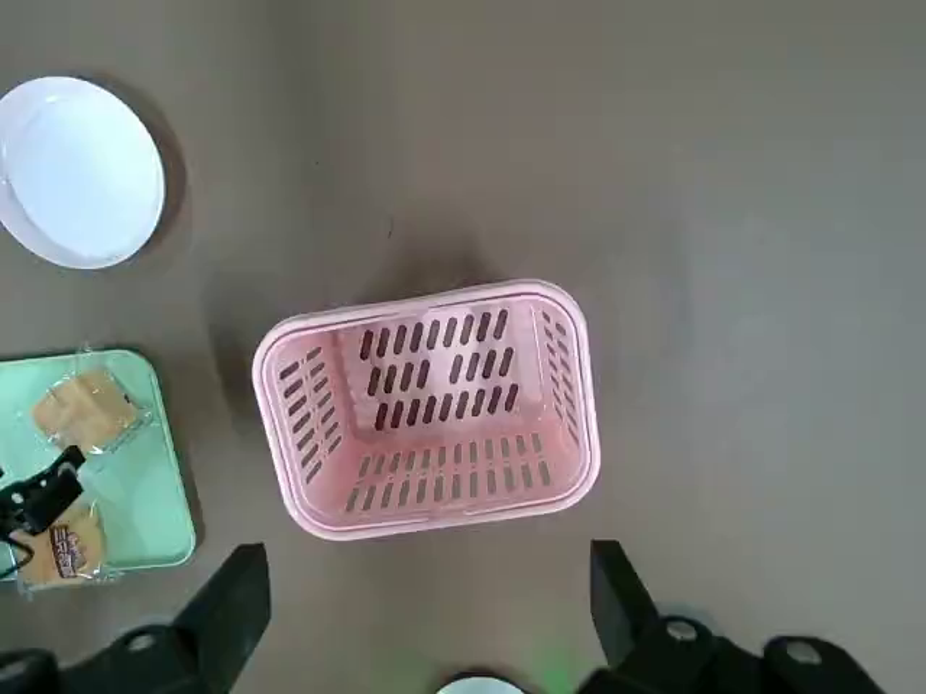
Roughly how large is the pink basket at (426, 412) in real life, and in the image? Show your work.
Real span ≈ 27.3 cm
Opposite edges: (266, 433), (590, 389)
Span in the image = sqrt((590 - 266)^2 + (433 - 389)^2) = 327 px
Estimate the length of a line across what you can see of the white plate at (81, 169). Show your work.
Real span ≈ 18.4 cm
Opposite edges: (82, 81), (82, 268)
Span in the image = 268 - 81 = 187 px
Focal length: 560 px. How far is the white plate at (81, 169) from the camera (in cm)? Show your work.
Depth = focal length * real span / span in the image = 560 * 18.4 / 187 = 55.1 cm
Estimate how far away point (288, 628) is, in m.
0.693
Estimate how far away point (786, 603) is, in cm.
66.4
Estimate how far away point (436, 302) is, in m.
0.441
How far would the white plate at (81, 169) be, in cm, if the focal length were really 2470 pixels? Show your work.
Depth = focal length * real span / span in the image = 2470 * 18.4 / 187 = 243.0 cm
